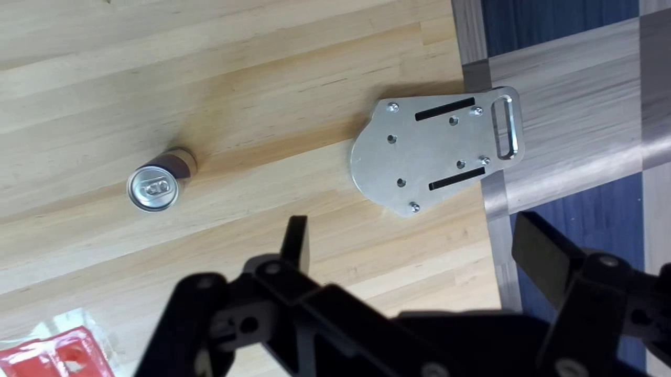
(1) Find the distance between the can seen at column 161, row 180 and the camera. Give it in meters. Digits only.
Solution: 0.409
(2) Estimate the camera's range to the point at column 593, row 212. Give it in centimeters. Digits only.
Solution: 171.1
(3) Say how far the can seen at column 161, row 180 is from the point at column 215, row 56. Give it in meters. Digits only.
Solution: 0.191
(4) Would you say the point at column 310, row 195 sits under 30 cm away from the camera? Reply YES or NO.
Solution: NO.
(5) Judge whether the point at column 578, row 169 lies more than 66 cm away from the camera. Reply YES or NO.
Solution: YES.
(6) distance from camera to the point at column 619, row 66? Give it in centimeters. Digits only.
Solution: 153.6
